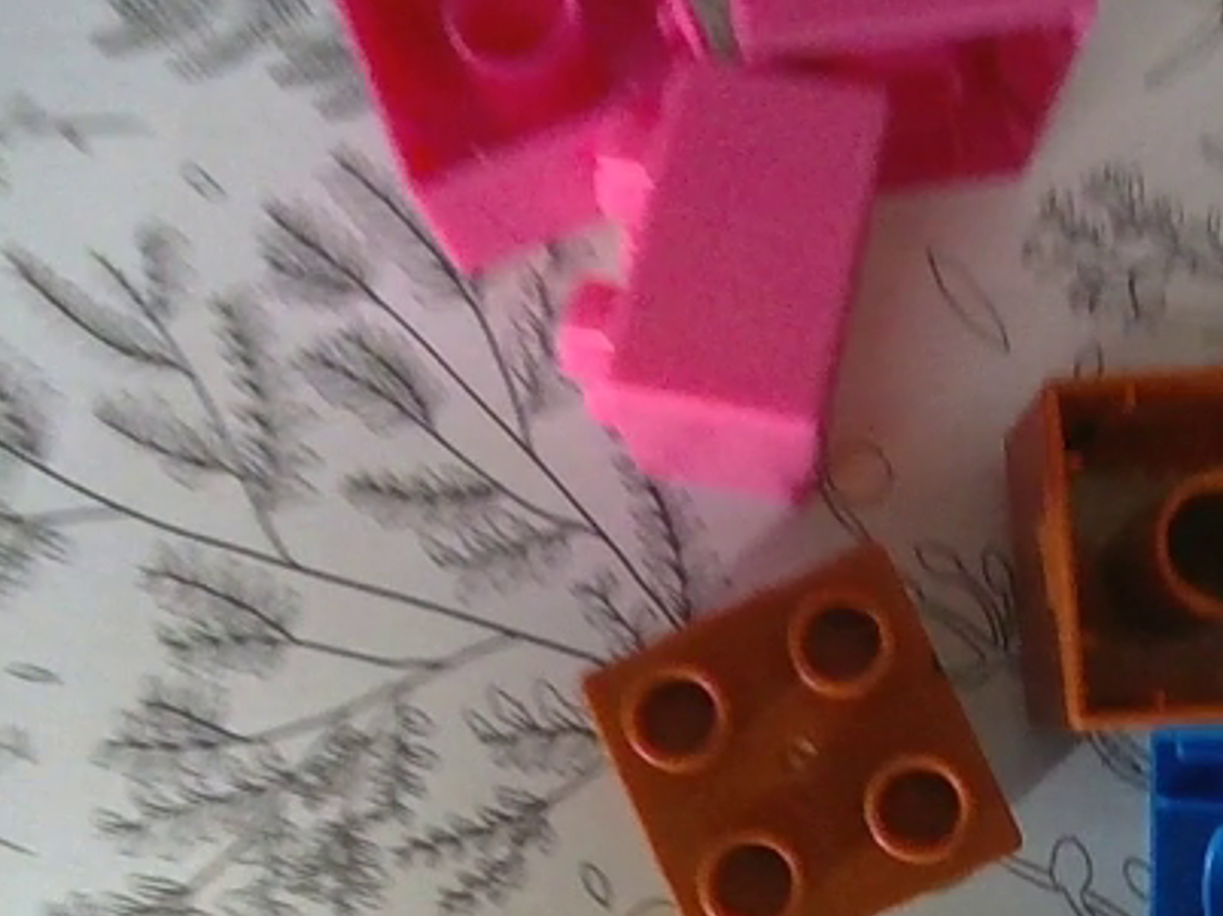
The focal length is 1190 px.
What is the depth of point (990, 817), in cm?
10.7
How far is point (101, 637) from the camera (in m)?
0.134
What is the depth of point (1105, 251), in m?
0.131
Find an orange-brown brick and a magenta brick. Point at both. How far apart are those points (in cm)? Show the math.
Orange-brown brick: at (798, 762), depth ≈ 10.7 cm
Magenta brick: at (509, 22), depth ≈ 11.6 cm
Difference in the image plane ≈ 7.7 cm
Depth difference = 11.6 - 10.7 = 0.9 cm
Straight-line distance = √(difference in the image plane² + depth difference²) = √(7.7² + 0.9²) = 7.8 cm
